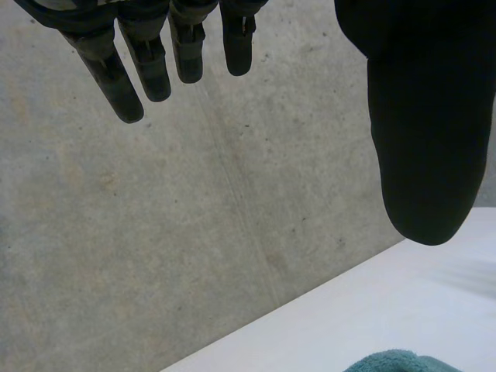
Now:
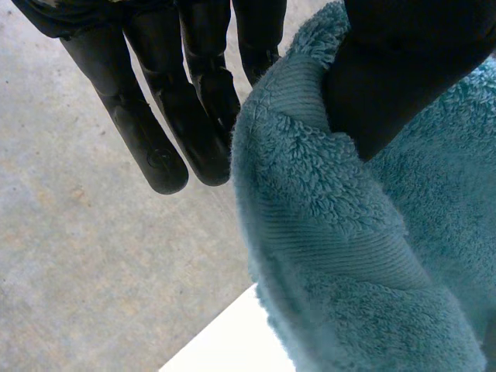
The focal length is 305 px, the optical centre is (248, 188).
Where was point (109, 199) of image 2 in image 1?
[136, 193]
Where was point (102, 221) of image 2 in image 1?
[122, 213]
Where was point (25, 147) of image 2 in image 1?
[70, 120]
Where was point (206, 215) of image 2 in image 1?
[227, 236]
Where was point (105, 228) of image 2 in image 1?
[122, 221]
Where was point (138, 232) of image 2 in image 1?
[154, 234]
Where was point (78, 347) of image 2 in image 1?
[60, 337]
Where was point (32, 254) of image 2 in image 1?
[44, 228]
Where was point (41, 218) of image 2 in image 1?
[64, 194]
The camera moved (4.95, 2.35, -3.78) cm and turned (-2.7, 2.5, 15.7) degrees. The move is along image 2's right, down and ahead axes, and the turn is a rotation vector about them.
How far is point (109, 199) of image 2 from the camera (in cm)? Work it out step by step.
In image 1: (136, 193)
Lens distortion: small
Without the rotation = (136, 193) rotated by (2.7, -2.5, -15.7) degrees = (125, 211)
Disparity in x = 125 - 109 = 16 px
Pixels from centre = 125 - 248 = -123 px
Depth = (focal length * move right - pixels from centre * move ahead) / disparity = (305 * 4.95 - (-123) * (-3.78)) / 16 = (1509.75 - 464.94) / 16 = 1044.81 / 16 = 65.3 cm
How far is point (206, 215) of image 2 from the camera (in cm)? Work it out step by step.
In image 1: (227, 236)
Lens distortion: small
Without the rotation = (227, 236) rotated by (2.7, -2.5, -15.7) degrees = (226, 227)
Disparity in x = 226 - 206 = 20 px
Pixels from centre = 226 - 248 = -22 px
Depth = (focal length * move right - pixels from centre * move ahead) / disparity = (305 * 4.95 - (-22) * (-3.78)) / 20 = (1509.75 - 83.16) / 20 = 1426.59 / 20 = 71.3 cm
